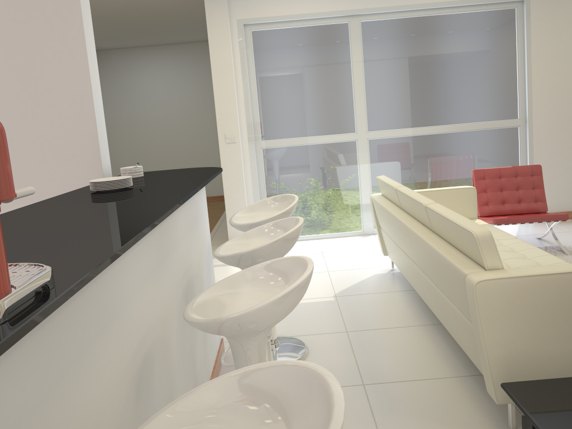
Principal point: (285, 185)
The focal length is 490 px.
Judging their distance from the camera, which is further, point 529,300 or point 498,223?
point 498,223

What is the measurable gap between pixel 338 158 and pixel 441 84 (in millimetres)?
1516

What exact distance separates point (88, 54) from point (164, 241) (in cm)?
162

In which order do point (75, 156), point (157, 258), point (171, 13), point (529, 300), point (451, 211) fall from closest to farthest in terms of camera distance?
point (157, 258)
point (529, 300)
point (451, 211)
point (75, 156)
point (171, 13)

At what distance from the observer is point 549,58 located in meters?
5.85

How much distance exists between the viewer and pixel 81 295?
3.93 feet

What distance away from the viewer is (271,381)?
1.02 metres

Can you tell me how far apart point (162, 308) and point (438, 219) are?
1607 millimetres

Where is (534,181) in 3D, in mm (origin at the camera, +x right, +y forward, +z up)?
(2590, 5147, 42)

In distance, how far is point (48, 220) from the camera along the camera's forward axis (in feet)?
5.56

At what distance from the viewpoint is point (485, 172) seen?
5207 millimetres

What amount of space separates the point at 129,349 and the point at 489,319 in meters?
1.50

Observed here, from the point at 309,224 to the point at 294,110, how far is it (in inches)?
55.4

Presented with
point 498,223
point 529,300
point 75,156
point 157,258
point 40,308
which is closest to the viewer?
point 40,308

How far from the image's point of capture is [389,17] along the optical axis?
5831 millimetres

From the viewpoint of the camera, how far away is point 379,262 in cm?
499

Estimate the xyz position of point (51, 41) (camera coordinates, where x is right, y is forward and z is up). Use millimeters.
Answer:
(-1428, 3006, 874)

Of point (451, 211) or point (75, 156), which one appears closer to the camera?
point (451, 211)

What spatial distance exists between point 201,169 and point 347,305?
161 cm

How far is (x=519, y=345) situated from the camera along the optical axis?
216 centimetres

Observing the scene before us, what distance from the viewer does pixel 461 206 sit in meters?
4.58

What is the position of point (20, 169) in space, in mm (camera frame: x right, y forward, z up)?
(-1663, 3102, 99)

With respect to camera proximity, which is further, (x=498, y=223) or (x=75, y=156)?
(x=498, y=223)
